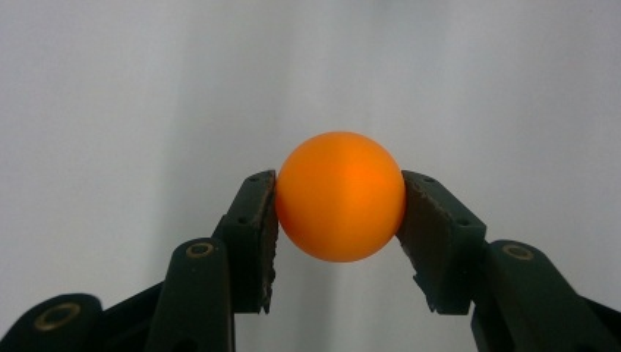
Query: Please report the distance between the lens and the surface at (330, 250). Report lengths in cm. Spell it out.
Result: Eight centimetres
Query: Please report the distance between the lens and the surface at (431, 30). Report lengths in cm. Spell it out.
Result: Eighteen centimetres
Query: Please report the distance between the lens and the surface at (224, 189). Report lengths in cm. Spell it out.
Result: Nineteen centimetres
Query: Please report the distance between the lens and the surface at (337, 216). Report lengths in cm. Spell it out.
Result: Eight centimetres
